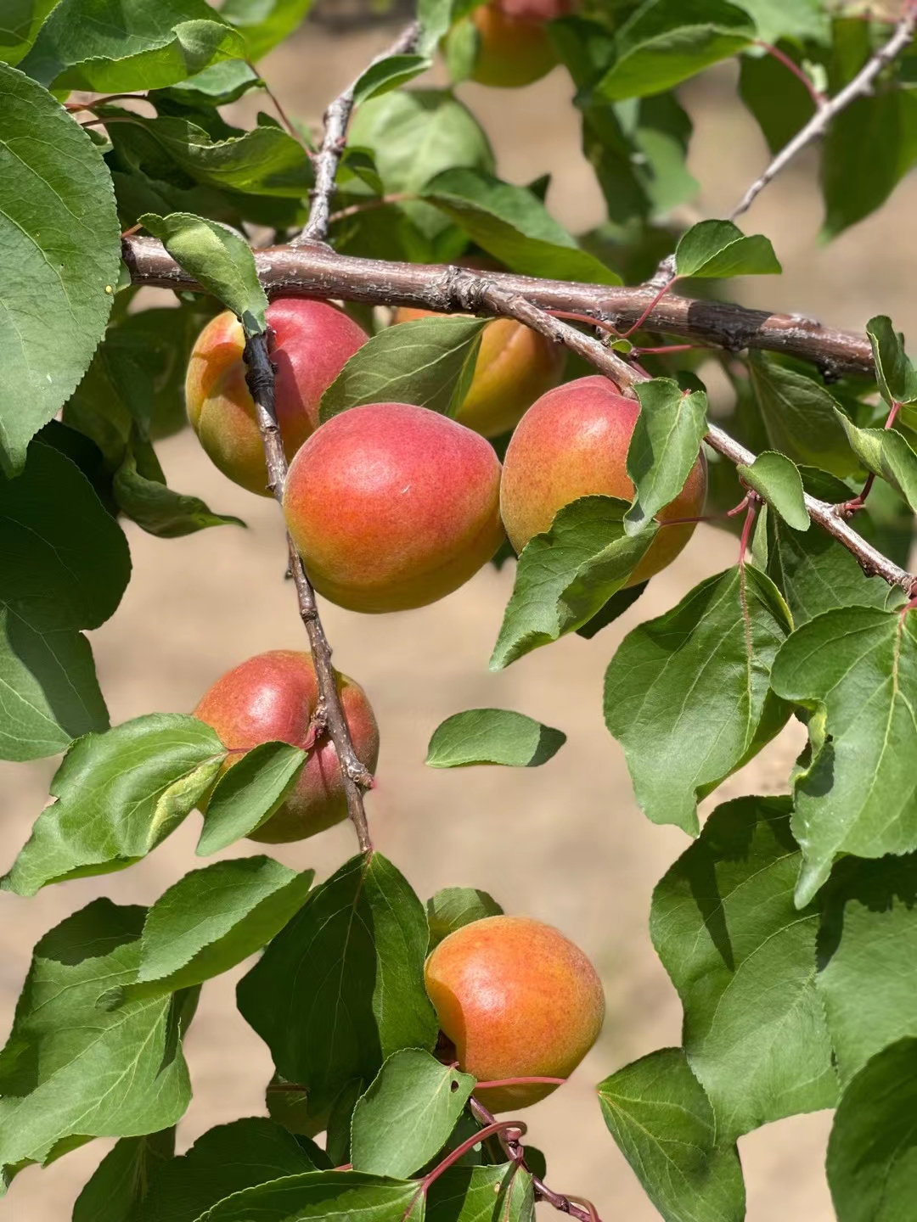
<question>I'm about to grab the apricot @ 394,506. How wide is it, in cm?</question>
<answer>4.8</answer>
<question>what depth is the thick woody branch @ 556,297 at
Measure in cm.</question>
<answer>51.4</answer>
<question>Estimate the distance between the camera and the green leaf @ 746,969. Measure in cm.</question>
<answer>42.8</answer>
